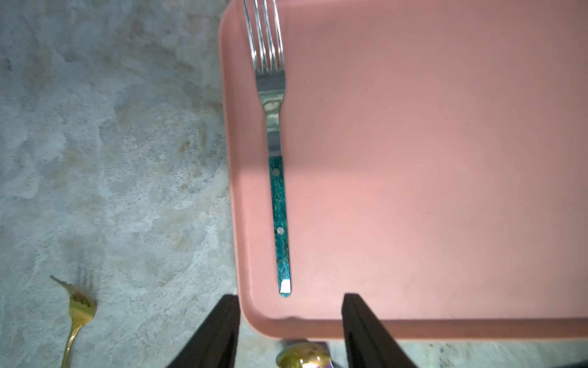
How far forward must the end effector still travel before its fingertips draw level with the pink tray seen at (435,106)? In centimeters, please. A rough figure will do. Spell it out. eleven centimetres
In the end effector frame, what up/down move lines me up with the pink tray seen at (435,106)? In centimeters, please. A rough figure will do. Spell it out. up seven centimetres
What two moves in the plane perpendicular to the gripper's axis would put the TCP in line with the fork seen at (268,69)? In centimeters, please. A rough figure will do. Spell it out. left two centimetres, up nine centimetres
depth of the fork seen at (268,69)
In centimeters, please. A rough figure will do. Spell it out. sixteen centimetres
